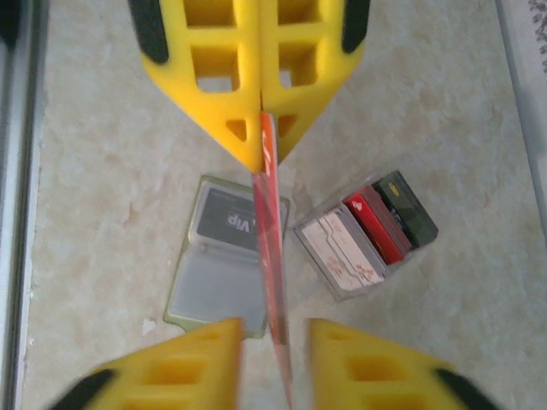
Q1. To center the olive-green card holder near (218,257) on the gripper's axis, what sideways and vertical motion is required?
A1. 0.057 m left / 0.127 m down.

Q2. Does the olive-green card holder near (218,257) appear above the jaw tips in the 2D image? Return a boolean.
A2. True.

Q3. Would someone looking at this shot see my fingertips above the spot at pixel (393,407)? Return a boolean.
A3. True.

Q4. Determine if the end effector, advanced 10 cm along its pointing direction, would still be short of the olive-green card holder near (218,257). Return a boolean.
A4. True

